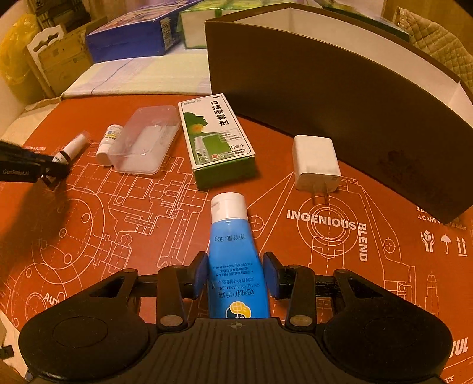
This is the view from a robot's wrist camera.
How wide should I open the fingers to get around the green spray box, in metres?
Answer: 0.054
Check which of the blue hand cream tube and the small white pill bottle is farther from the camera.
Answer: small white pill bottle
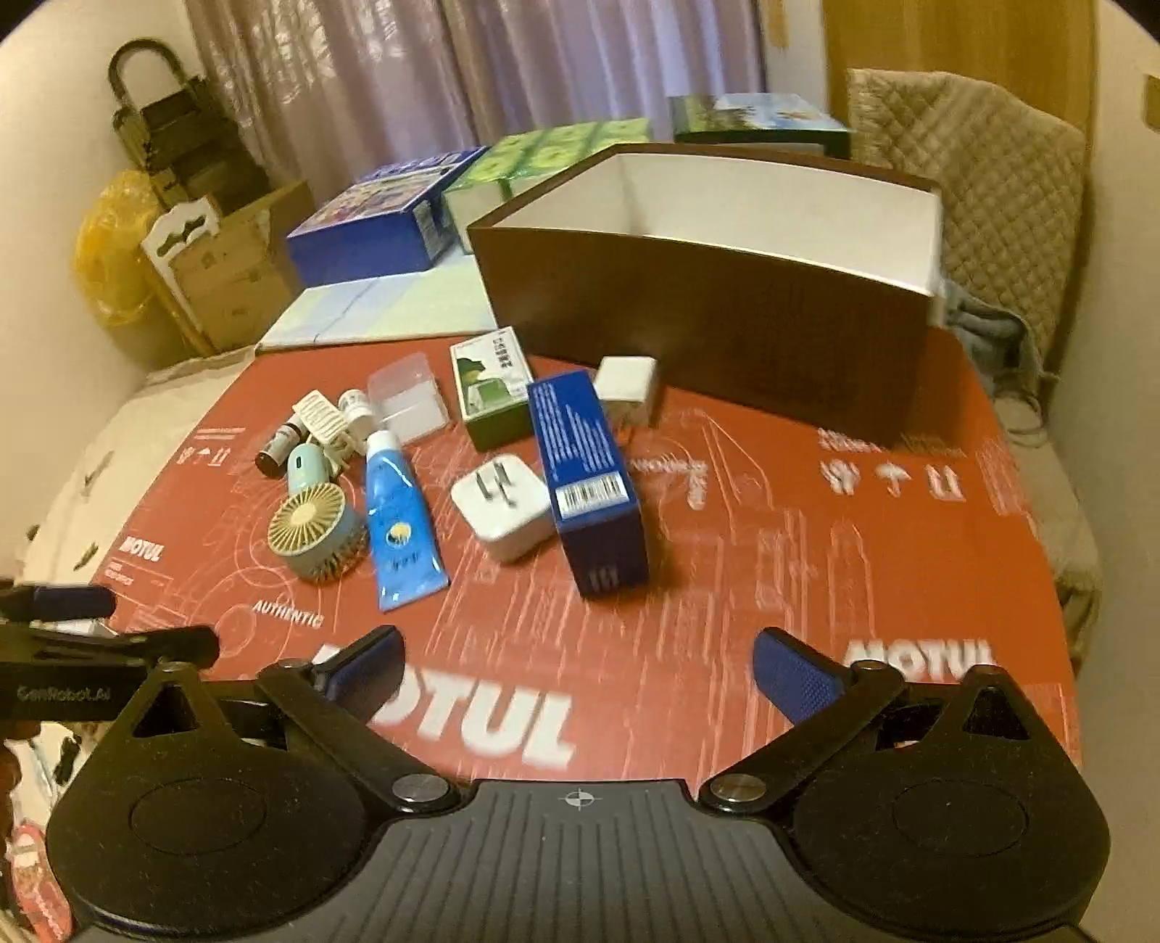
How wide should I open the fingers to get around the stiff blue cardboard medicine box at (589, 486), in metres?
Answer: 0.038
